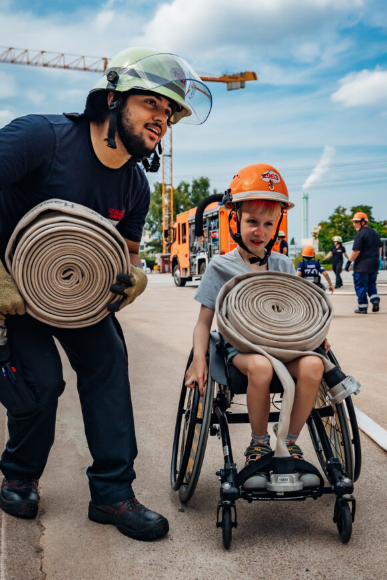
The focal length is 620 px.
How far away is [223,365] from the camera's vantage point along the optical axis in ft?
9.39

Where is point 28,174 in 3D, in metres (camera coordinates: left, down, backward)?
(0.73, -0.51, -2.75)

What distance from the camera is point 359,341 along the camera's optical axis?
8.23m

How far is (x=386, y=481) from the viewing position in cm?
328

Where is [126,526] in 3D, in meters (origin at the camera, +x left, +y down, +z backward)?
(0.29, 1.03, -2.73)

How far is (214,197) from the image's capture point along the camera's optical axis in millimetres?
3783

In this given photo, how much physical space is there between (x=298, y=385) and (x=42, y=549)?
127 centimetres

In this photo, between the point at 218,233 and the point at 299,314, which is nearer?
the point at 299,314

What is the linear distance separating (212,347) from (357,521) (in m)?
1.02

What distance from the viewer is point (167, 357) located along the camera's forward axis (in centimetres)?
709

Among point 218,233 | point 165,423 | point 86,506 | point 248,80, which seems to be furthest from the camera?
point 248,80

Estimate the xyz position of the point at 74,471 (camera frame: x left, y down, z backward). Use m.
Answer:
(0.68, 1.03, -3.53)

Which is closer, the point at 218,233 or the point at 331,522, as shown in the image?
the point at 331,522

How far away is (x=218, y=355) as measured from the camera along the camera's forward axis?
2.91m

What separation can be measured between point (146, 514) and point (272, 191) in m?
1.61

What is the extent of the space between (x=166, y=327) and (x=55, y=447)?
5.97 m

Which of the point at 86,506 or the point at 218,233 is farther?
the point at 218,233

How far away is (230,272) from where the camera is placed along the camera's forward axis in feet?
10.5

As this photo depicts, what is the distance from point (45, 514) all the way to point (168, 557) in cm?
74

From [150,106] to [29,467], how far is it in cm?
180

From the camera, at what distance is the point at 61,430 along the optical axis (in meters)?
4.33

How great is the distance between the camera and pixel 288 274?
2.98 meters

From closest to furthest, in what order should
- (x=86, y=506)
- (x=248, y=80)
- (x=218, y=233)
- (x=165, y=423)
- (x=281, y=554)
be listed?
(x=281, y=554)
(x=86, y=506)
(x=165, y=423)
(x=218, y=233)
(x=248, y=80)
